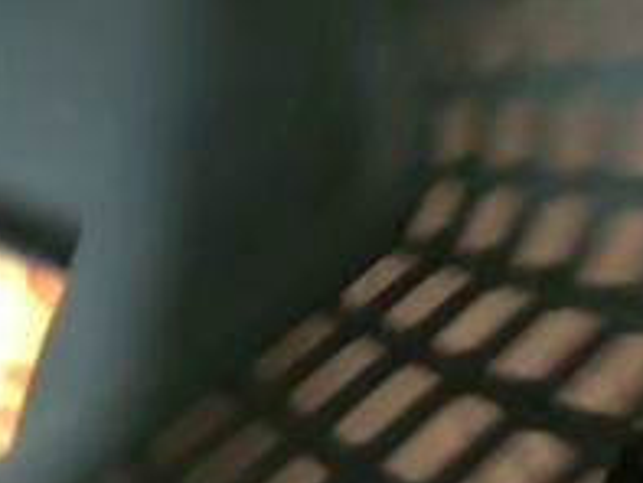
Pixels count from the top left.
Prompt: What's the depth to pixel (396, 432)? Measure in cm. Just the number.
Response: 26.7

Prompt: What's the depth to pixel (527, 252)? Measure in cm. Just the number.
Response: 30.2

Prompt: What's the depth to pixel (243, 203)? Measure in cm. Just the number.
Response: 32.7

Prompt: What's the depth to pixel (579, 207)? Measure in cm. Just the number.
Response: 30.0

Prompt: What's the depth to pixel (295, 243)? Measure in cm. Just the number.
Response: 33.4

